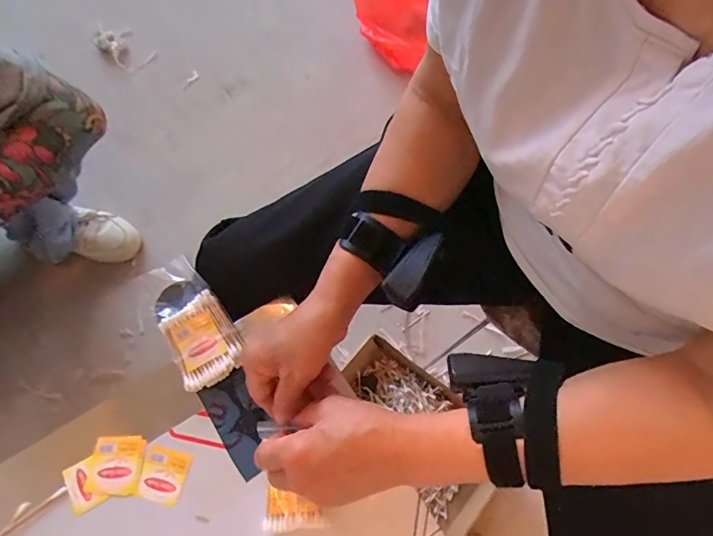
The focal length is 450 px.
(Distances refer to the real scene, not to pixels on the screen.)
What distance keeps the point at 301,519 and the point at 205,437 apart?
0.374 feet

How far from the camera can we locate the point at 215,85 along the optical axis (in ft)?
3.54

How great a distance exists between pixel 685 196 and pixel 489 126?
0.12 meters

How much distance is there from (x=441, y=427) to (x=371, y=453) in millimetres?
53

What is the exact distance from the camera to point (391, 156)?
0.39m

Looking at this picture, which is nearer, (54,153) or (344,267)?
(344,267)

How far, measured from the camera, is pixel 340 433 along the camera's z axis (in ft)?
1.08

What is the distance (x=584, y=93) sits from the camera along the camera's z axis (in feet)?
0.73

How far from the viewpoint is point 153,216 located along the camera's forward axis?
0.99m

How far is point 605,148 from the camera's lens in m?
0.21

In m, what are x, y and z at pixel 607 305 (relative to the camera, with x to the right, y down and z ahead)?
(0.190, 0.028, 0.339)

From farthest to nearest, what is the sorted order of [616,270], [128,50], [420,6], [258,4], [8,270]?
[258,4] → [128,50] → [420,6] → [8,270] → [616,270]

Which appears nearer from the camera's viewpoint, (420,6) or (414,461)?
(414,461)

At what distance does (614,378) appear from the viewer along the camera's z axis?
291mm

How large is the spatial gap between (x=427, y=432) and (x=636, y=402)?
0.431 ft

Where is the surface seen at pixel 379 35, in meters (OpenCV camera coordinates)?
(0.053, -0.539, 1.041)

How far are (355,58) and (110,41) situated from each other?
617mm

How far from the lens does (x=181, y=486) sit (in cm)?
39.8

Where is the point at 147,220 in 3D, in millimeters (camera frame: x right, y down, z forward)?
(-460, -103, 986)

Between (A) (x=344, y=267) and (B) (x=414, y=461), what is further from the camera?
(A) (x=344, y=267)

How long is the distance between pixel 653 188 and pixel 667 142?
0.02m

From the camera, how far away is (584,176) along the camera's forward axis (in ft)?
0.73

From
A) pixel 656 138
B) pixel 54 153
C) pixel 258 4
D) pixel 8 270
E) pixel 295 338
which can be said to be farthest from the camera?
pixel 258 4
